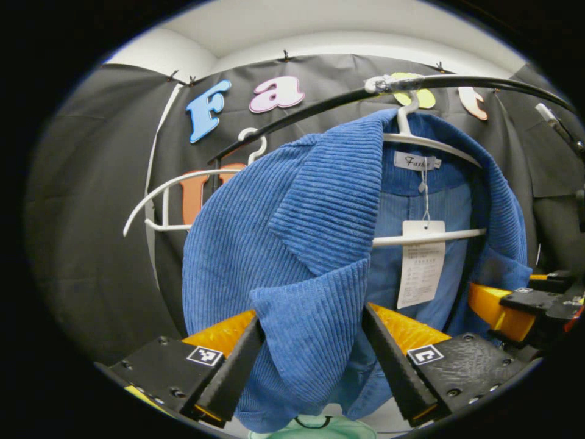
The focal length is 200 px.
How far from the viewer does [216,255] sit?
0.128 m

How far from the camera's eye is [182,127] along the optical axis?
2.164 ft

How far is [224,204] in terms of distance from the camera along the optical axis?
12.8 centimetres

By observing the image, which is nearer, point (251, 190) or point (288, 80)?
point (251, 190)

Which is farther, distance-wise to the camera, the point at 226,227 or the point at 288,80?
the point at 288,80

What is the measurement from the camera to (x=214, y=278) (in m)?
0.126

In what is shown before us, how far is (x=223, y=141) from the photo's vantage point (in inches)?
24.58

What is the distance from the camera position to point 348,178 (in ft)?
0.337

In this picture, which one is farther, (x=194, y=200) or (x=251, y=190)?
(x=194, y=200)

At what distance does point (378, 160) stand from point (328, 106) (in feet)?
0.443

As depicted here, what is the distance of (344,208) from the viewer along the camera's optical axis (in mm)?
101

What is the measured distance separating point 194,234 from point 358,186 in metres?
0.117

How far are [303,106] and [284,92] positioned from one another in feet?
0.360

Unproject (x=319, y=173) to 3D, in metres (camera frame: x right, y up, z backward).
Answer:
(0.015, 0.031, -0.111)

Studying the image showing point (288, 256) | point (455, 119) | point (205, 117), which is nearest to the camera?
point (288, 256)

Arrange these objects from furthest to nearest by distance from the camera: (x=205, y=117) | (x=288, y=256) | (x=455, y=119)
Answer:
(x=205, y=117) → (x=455, y=119) → (x=288, y=256)

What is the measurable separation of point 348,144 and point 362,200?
44 millimetres

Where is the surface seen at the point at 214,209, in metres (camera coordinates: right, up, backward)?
(-0.055, 0.008, -0.128)

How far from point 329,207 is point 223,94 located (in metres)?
0.846

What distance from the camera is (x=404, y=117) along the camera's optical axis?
0.118m

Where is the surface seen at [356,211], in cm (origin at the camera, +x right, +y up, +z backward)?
(3.4, 0.5, -9.9)

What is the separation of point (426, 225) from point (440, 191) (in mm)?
37

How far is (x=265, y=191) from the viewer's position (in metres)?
0.124
